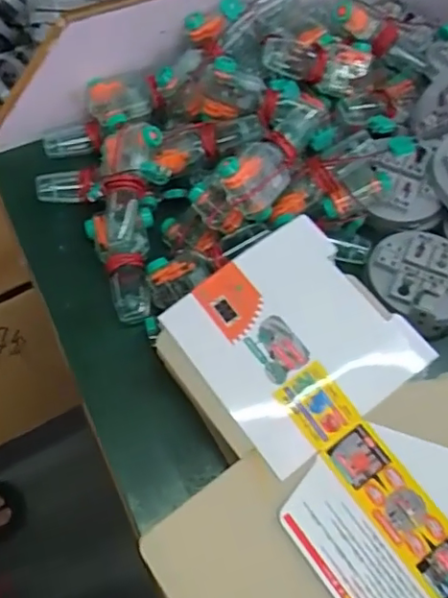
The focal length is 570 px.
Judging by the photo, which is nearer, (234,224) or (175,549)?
(175,549)

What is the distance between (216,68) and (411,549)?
0.458 meters

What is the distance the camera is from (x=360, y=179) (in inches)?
22.28

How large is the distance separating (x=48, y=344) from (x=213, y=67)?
0.616 metres

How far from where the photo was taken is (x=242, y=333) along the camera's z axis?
480 millimetres

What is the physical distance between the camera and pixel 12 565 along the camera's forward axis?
1117mm

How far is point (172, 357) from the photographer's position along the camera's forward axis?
0.492 metres

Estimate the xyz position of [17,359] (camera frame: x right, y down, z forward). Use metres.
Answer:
(-0.358, 0.105, 0.995)

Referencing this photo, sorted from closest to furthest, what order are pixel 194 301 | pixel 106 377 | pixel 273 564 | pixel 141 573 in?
pixel 273 564 → pixel 194 301 → pixel 106 377 → pixel 141 573

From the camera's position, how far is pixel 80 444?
1.206 meters

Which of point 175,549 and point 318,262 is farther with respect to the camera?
point 318,262

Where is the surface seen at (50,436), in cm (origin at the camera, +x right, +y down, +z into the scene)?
(-36.3, 28.7, 120.3)

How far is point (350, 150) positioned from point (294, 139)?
5.4 centimetres

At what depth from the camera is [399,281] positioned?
54.2 centimetres

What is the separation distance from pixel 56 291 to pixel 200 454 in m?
0.213

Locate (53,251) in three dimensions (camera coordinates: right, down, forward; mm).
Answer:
(-175, -48, 585)

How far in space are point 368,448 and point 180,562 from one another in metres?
0.165

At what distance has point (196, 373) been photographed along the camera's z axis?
48.1cm

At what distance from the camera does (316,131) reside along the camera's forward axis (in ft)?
1.782

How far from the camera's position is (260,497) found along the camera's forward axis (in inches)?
17.19

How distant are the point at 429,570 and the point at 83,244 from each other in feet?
1.376

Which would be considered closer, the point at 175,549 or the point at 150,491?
the point at 175,549

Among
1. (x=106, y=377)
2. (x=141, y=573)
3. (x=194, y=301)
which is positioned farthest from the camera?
(x=141, y=573)
